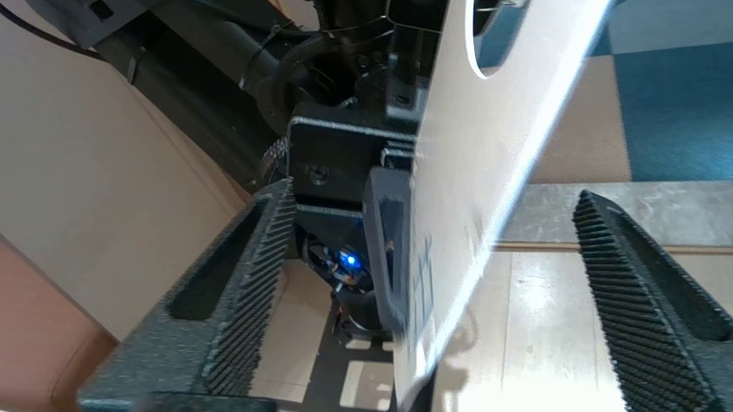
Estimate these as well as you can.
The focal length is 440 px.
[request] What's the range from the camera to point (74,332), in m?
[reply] 0.867
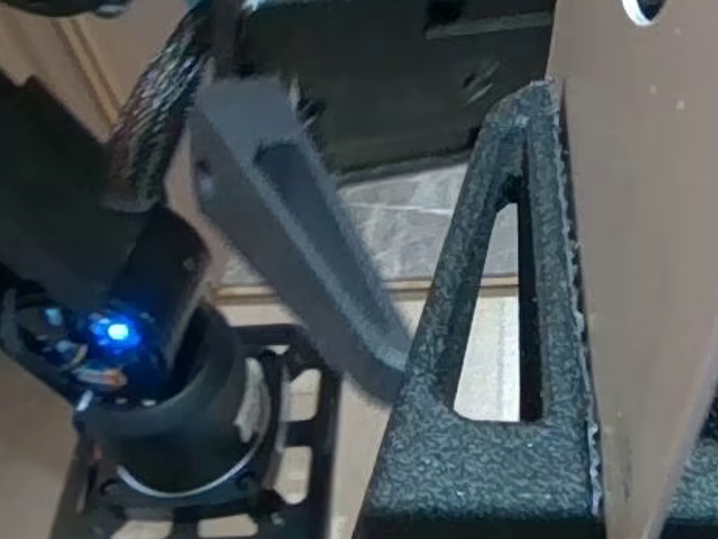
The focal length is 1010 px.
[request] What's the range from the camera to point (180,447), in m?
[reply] 0.515
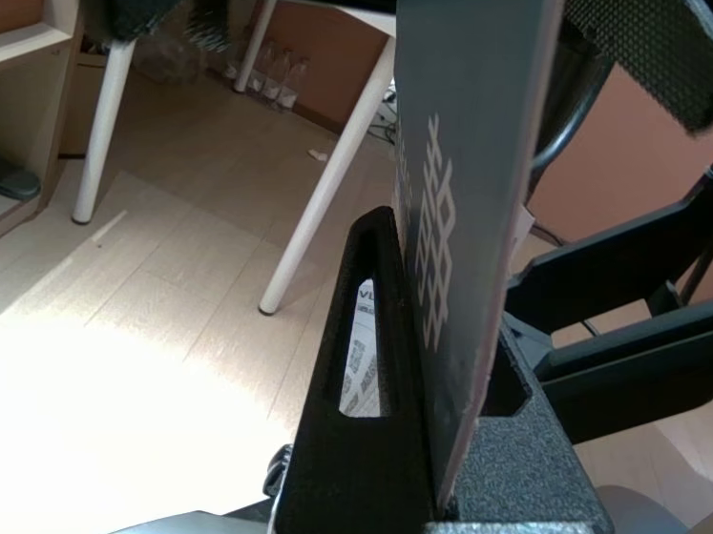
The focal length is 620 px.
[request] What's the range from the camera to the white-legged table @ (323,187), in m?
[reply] 1.230
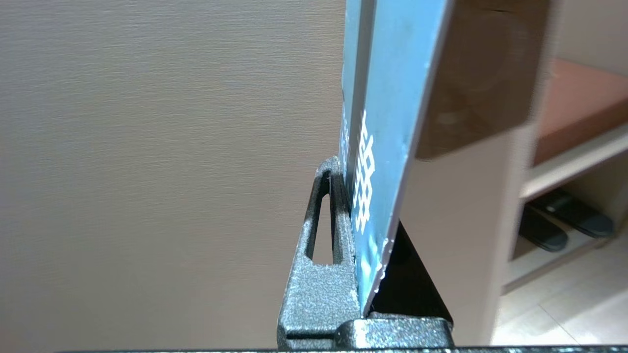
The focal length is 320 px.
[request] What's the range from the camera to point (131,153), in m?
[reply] 0.151
